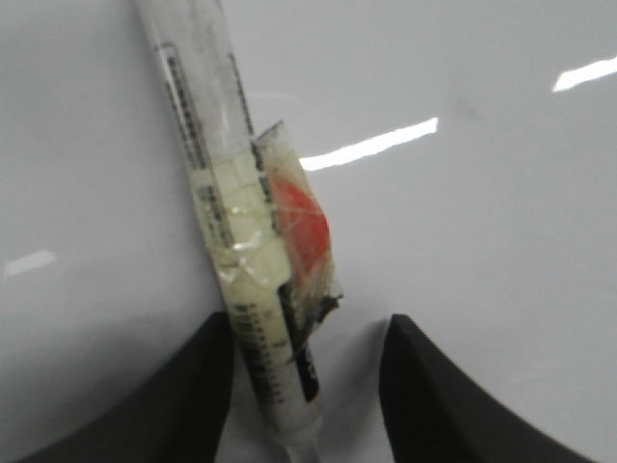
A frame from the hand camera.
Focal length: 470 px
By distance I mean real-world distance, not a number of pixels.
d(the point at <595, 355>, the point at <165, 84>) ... 13.3 cm.
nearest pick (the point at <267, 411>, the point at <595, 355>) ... The point at <267, 411>.
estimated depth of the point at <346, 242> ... 11.9 cm.
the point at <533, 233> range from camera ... 12.5 cm.
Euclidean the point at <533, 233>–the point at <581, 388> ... 5.0 cm.
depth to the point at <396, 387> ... 10.0 cm.
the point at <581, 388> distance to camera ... 13.7 cm.
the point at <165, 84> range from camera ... 8.8 cm.
